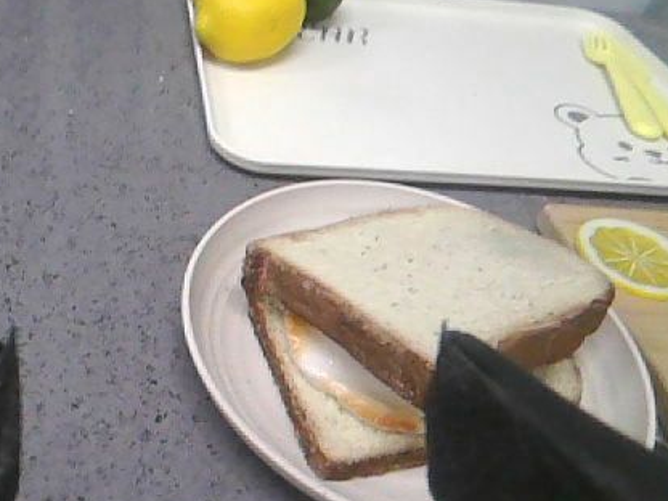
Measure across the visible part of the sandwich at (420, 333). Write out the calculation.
Real span ≈ 14.7 cm
Edge pixels: (271, 367), (612, 290)
Apparent span = √((612 − 271)² + (367 − 290)²) = 350 px
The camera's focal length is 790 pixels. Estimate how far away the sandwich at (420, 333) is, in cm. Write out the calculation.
Distance = focal length × real span / apparent span = 790 × 14.7 / 350 = 33.2 cm
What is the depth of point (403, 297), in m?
0.307
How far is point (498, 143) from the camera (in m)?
0.514
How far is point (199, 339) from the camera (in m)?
0.322
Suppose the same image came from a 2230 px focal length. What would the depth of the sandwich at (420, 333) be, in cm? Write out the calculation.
Distance = focal length × real span / apparent span = 2230 × 14.7 / 350 = 93.7 cm
